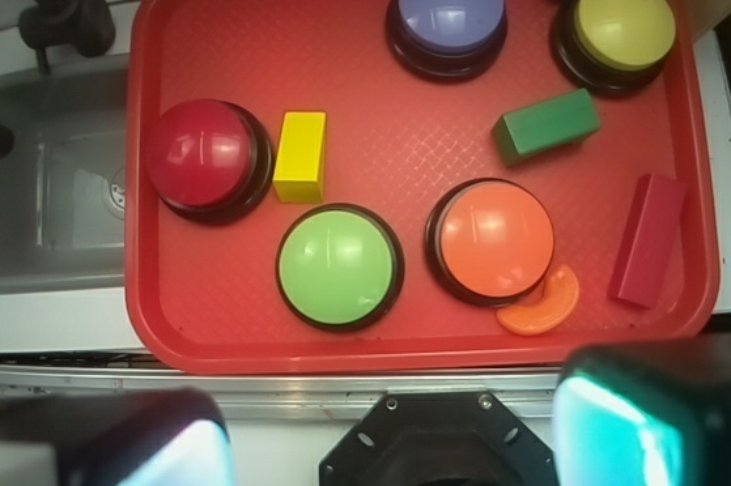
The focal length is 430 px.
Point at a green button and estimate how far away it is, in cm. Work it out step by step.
Location: (338, 267)
Endpoints: (276, 267), (403, 267)
Span in pixels = 403 - 276 = 127 px
Physical span ~ 8.0 cm
Depth = focal length * physical span / span in pixels = 430 * 8.0 / 127 = 27.1 cm
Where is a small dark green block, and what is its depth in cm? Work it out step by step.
Location: (548, 124)
Endpoints: (537, 103), (554, 147)
Span in pixels = sqrt((554 - 537)**2 + (147 - 103)**2) = 47 px
Physical span ~ 3.1 cm
Depth = focal length * physical span / span in pixels = 430 * 3.1 / 47 = 28.4 cm
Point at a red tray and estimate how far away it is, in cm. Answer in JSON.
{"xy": [381, 335], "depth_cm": 29.5}
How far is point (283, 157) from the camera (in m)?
0.287
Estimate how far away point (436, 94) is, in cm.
30.7
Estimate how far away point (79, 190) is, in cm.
30.4
